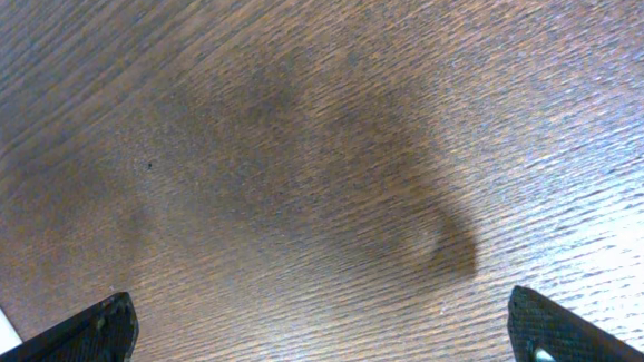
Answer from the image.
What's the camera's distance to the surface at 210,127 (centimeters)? about 12.4 cm
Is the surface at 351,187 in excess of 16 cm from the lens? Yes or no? no
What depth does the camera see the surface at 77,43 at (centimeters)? about 12.9 cm
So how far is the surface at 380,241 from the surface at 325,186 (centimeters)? about 2.5 cm
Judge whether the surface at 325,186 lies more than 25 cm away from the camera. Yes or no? no
